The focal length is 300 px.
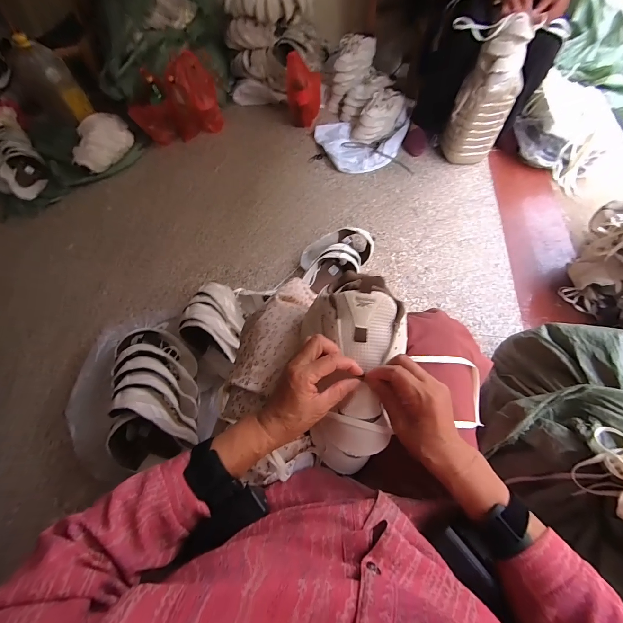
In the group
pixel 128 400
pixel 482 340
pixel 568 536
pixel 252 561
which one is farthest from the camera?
pixel 482 340

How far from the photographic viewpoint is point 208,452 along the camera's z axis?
0.314 metres

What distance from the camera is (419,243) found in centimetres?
107.5

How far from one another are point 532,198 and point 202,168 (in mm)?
1411

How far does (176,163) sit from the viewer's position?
1382 millimetres

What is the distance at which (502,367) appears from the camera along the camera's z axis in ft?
2.375

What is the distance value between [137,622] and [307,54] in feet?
6.550

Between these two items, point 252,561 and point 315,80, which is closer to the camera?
point 252,561

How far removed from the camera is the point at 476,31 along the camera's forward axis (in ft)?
3.146

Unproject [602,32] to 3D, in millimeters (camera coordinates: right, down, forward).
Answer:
(1279, -1225, 1330)

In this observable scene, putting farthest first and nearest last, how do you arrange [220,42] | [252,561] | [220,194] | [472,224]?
[220,42] → [220,194] → [472,224] → [252,561]

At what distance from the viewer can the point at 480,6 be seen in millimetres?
1026

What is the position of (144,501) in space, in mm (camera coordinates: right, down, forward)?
(-153, 174, 277)

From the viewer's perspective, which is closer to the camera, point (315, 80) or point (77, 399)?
point (77, 399)

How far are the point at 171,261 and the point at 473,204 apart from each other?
113.4cm

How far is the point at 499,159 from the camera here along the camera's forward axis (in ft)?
4.213

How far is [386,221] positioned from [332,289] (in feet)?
2.653

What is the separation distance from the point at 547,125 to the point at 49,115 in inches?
84.09

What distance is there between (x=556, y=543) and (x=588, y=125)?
146.8 centimetres

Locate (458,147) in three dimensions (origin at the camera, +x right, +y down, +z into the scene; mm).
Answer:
(591, -657, 1218)

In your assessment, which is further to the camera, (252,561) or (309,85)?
(309,85)

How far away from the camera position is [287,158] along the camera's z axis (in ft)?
4.389

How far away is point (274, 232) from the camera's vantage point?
1.123 m
